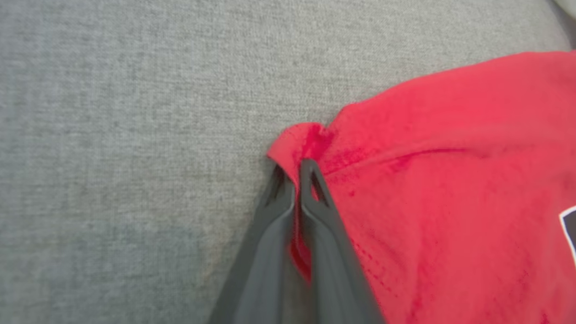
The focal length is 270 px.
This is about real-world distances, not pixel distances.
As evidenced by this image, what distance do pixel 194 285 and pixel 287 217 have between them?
35mm

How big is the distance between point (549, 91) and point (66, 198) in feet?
0.801

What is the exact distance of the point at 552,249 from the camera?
0.413ft

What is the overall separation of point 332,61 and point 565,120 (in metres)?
0.154

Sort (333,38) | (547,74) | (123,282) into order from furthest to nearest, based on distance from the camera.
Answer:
(547,74), (333,38), (123,282)

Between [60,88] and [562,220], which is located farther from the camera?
[562,220]

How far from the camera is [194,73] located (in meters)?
0.094

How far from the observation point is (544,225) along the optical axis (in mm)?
127

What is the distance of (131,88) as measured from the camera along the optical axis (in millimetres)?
86

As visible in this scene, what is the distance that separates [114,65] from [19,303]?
0.237 feet

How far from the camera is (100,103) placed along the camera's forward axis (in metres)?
0.082

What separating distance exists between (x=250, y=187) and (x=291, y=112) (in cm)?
3.3

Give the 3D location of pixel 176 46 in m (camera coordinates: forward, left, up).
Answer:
(0.094, 0.040, 0.041)

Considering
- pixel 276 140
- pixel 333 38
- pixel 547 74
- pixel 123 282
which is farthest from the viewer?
pixel 547 74

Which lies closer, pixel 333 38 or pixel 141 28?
pixel 141 28

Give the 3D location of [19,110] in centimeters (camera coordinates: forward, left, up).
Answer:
(7.5, 7.9, 1.5)

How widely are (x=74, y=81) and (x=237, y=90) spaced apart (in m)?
0.051

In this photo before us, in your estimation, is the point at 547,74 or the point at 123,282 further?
the point at 547,74

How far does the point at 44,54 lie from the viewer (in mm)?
80

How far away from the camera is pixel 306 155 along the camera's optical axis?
100 mm

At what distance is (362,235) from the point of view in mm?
100

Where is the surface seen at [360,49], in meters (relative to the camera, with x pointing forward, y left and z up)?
(0.120, -0.033, 0.052)

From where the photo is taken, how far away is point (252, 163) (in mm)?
93
